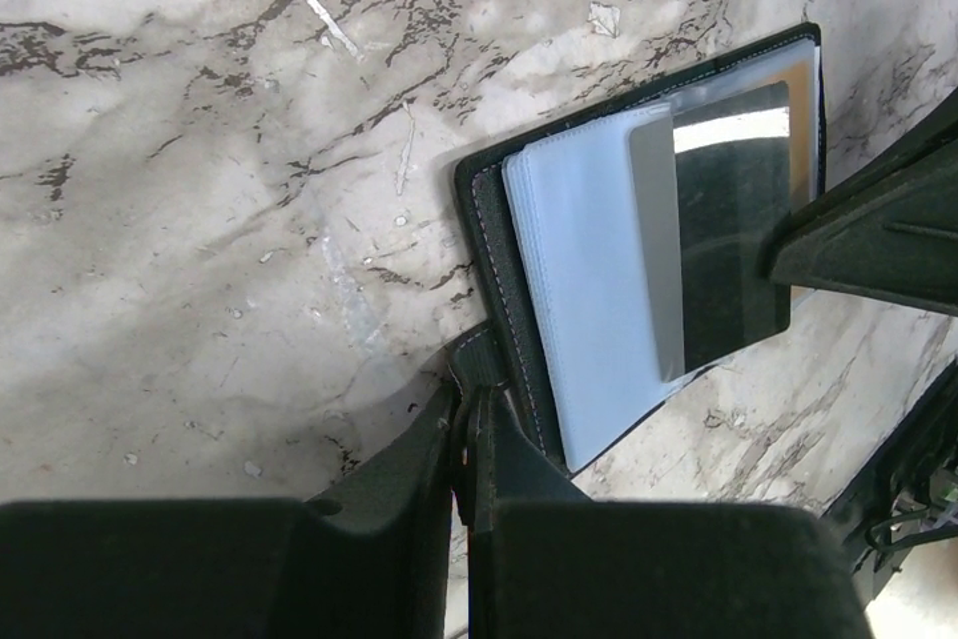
In this image, how far are the gripper's fingertips from the black card holder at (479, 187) in centimeters? ~5.3 centimetres
